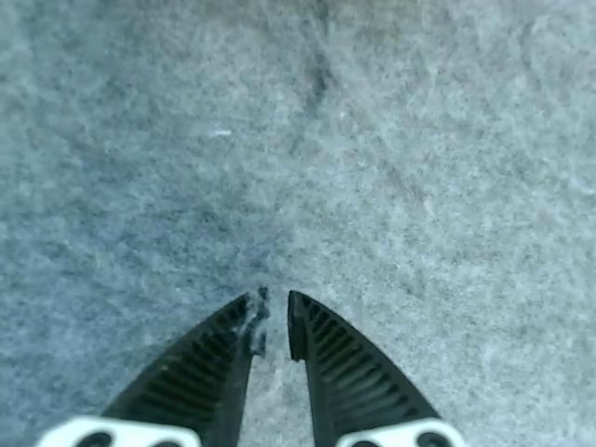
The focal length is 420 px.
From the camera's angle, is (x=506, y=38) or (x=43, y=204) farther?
(x=506, y=38)

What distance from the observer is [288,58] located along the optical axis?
137 millimetres

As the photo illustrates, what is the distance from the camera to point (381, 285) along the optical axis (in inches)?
5.35

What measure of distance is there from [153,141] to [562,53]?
0.147 meters

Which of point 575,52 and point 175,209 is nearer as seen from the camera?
point 175,209

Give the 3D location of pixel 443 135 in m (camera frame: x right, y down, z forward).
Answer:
(0.046, -0.030, 0.143)

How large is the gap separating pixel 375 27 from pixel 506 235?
0.083 metres

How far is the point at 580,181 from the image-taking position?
0.150 m

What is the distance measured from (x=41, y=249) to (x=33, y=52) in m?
0.058

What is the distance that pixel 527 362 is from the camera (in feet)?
0.468

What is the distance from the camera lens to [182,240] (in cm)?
12.7

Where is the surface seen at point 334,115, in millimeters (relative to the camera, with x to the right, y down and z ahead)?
(8, -36, 137)

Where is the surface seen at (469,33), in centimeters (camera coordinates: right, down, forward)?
(5.6, -6.7, 14.7)

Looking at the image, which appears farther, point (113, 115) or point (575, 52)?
point (575, 52)

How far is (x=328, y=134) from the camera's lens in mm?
137

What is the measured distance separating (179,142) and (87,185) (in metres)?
0.029

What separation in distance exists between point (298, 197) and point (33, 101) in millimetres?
82

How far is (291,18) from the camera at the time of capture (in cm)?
13.8

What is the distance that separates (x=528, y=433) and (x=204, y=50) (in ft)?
0.540

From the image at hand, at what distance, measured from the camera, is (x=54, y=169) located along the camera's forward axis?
12.2cm

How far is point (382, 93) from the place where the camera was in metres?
0.140
